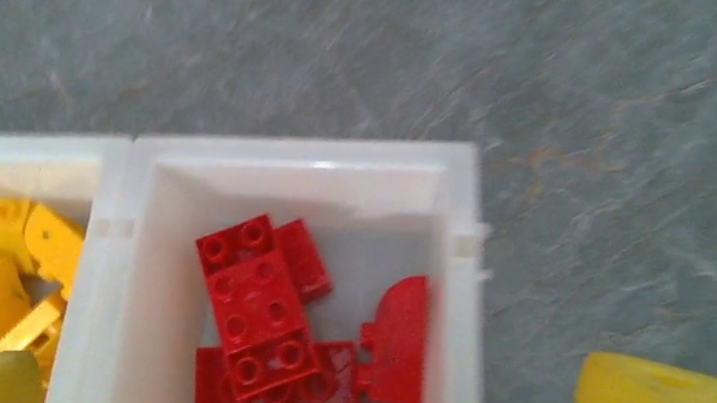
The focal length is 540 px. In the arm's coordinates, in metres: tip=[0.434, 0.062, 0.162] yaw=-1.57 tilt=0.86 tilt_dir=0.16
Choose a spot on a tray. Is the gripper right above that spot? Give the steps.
Tray: at (303, 158)
Going straight down, the gripper lands at: (365, 388)
Error right in the image: about -0.014 m
Error up in the image: about 0.072 m
Image right, in the arm's axes = (cos(yaw), sin(yaw)) = (cos(-1.57), sin(-1.57)) = (0.001, -1.000)
Image up, in the arm's axes = (-sin(yaw), cos(yaw)) = (1.000, 0.001)
Move = error right * image right + error up * image up = -0.014 * (0.001, -1.000) + 0.072 * (1.000, 0.001) = (0.072, 0.014) m
Goal = tip + move = (0.434, 0.062) + (0.072, 0.014) = (0.506, 0.076) m
Distance to move = sqrt(0.072^2 + 0.014^2) = 0.073 m
Lined up (within 0.02 m)? 0.073 >= 0.02, so no
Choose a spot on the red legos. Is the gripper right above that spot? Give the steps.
Red legos: at (262, 312)
Going straight down, the gripper lands at: (365, 388)
Error right in the image: about -0.036 m
Error up in the image: about 0.026 m
Image right, in the arm's axes = (cos(yaw), sin(yaw)) = (cos(-1.57), sin(-1.57)) = (0.001, -1.000)
Image up, in the arm's axes = (-sin(yaw), cos(yaw)) = (1.000, 0.001)
Move = error right * image right + error up * image up = -0.036 * (0.001, -1.000) + 0.026 * (1.000, 0.001) = (0.026, 0.036) m
Goal = tip + move = (0.434, 0.062) + (0.026, 0.036) = (0.460, 0.098) m
Distance to move = sqrt(0.026^2 + 0.036^2) = 0.044 m
Lined up (within 0.02 m)? 0.044 >= 0.02, so no
